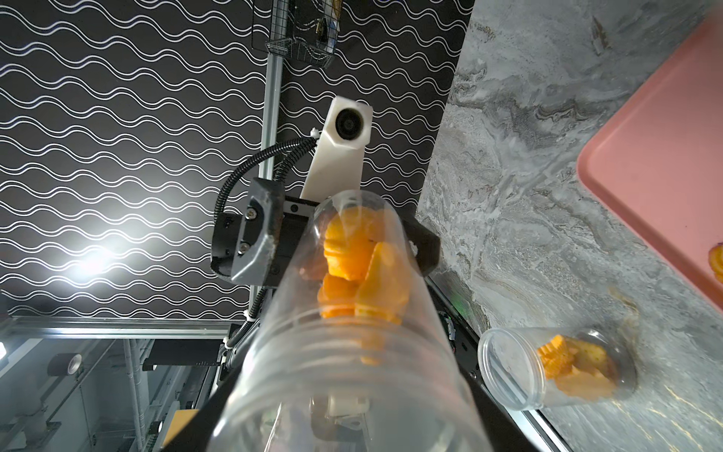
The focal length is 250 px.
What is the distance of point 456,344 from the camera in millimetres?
451

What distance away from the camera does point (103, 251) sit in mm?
583

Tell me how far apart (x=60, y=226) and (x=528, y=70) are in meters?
0.942

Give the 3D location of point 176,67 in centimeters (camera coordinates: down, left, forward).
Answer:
(-28.3, 34.4, 50.0)

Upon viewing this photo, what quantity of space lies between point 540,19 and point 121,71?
728mm

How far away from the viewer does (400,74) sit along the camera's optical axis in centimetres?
61.2

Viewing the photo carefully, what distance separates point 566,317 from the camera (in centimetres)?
30.0

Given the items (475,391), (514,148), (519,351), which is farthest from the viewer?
(514,148)

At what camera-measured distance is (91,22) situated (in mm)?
451

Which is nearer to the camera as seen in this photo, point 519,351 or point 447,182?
point 519,351

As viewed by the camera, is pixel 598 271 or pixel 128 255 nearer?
pixel 598 271

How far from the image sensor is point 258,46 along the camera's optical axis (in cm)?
51.6

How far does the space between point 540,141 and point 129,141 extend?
2.442 ft

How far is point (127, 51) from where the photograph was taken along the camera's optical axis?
47.5 centimetres

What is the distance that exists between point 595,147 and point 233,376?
39.2cm

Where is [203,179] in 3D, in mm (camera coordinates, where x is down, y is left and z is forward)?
(-88, 335, 575)

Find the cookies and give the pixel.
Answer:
[353, 255]

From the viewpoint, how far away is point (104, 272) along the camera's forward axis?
0.600 meters

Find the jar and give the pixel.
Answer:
(353,332)
